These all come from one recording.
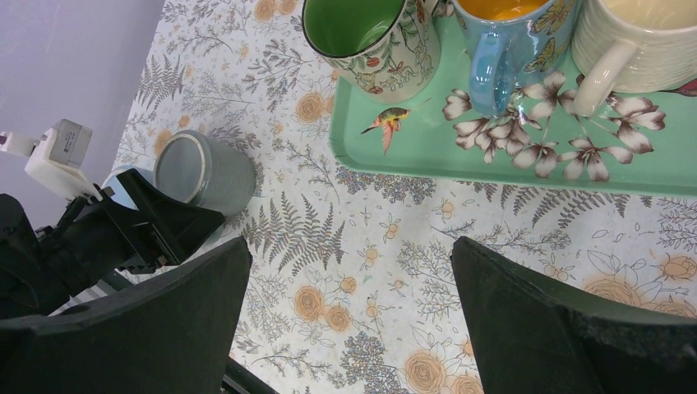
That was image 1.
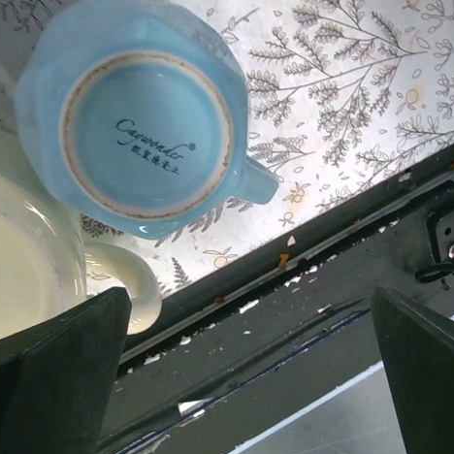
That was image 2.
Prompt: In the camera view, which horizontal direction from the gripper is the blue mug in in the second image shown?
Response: left

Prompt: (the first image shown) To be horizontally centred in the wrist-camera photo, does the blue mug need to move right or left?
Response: left

